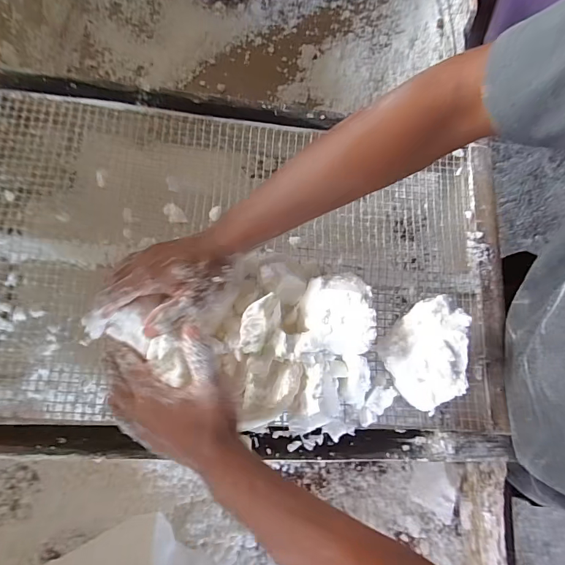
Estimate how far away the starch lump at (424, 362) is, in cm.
43.0
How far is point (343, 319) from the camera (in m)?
0.386
